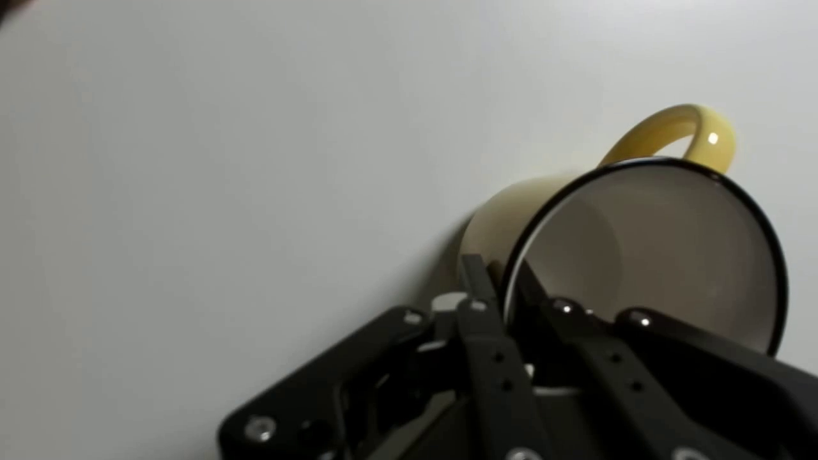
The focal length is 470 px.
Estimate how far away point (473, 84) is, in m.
0.219
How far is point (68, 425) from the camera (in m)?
0.228
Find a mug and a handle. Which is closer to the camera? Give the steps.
Mug: at (643, 234), depth ≈ 18.3 cm
Handle: at (682, 120), depth ≈ 16.0 cm
Compare the depths: 16.0 < 18.3
Closer to the camera: handle
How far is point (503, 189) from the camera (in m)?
0.224
